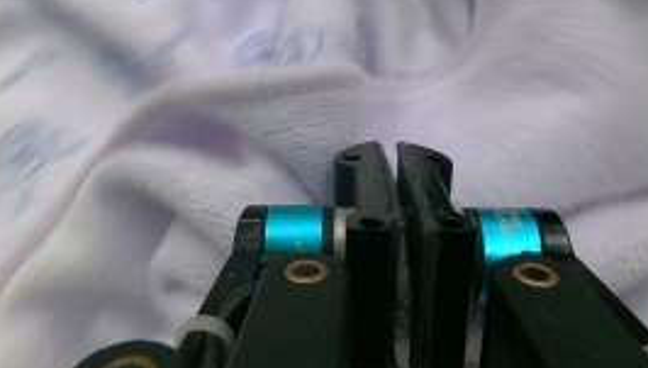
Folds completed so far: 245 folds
Question: Measure the lavender garment at (576,91) to the surface at (434,339), straight line.
Answer: approx. 8.0cm

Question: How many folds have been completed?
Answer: 245 folds have been completed.

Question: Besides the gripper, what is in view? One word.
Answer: Fabric

Question: Please compute the straight-line distance between the surface at (468,330) and the surface at (442,240).
Answer: approx. 1.6cm

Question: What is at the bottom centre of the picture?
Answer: It is a black robot gripper with bright blue parts.

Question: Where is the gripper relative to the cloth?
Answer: In front of the cloth

